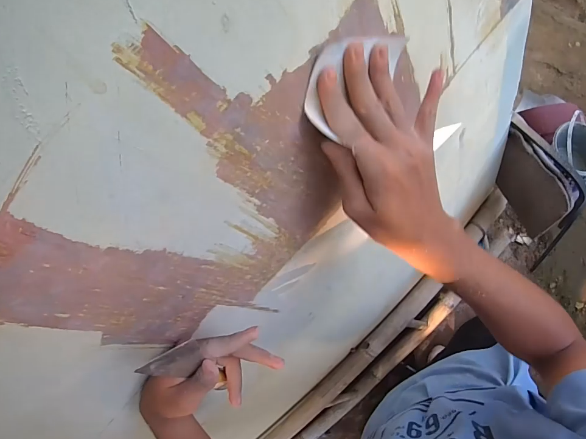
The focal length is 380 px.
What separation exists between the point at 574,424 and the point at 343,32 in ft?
1.209

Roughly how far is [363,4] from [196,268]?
237mm

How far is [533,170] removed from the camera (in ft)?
2.560

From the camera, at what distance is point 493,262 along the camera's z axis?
318 millimetres

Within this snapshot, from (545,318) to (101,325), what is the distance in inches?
15.84

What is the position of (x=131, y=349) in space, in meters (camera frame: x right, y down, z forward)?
(-0.148, 0.118, 0.304)

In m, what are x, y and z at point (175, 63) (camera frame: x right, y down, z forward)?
(-0.059, -0.076, 0.167)

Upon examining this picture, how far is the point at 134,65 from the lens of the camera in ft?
0.501

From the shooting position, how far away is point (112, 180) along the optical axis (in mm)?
186

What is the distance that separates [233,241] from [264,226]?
1.31 inches

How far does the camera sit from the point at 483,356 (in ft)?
1.817

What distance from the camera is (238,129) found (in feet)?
0.751

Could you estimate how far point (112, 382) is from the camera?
0.310 metres

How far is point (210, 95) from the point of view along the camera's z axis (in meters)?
0.196

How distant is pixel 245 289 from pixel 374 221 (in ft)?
0.520

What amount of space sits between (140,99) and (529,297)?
1.208 feet

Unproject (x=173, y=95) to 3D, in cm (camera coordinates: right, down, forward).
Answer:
(-6.2, -6.4, 18.0)

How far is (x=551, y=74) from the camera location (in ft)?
5.317
